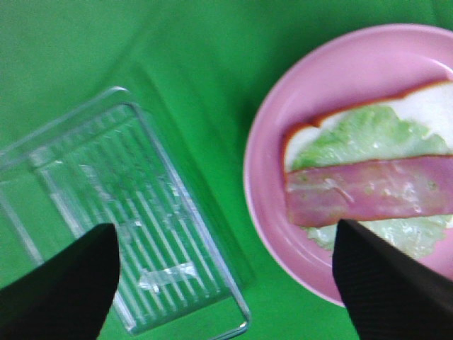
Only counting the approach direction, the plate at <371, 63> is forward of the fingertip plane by 16.3 cm.
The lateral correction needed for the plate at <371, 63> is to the right.
